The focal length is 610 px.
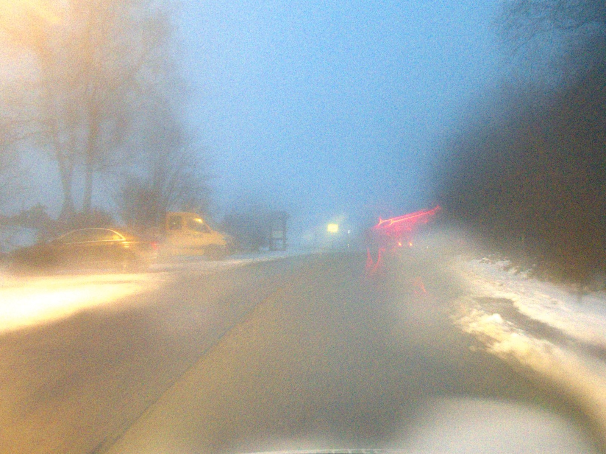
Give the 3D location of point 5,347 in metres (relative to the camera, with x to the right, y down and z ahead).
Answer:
(-3.73, 1.44, 7.87)

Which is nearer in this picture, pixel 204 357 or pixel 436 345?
pixel 204 357

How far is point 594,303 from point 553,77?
4.63 meters

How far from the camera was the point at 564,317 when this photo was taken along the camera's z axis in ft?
31.6

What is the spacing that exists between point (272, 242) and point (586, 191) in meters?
34.1

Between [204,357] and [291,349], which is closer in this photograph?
[204,357]

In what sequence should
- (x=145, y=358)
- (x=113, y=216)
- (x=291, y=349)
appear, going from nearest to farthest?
(x=145, y=358) → (x=291, y=349) → (x=113, y=216)

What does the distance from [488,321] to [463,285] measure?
5926mm

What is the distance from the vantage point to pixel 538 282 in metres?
14.6

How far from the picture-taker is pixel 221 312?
10972 millimetres

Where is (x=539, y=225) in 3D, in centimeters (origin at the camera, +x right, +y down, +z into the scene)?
(607, -4, 1539)

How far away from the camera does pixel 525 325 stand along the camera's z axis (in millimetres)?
9323

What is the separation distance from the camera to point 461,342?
8.30m

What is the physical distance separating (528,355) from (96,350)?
16.7ft

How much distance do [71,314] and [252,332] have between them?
353 cm

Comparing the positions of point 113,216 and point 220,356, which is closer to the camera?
point 220,356

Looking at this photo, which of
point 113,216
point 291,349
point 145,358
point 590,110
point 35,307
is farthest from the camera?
point 113,216

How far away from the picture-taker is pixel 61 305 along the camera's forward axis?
36.5 ft

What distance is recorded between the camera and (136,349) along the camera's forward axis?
24.9ft

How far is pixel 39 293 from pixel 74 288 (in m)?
0.96

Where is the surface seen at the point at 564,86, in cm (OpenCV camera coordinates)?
(576, -294, 1320)

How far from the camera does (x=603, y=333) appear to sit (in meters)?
8.23

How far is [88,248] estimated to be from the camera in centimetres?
1990
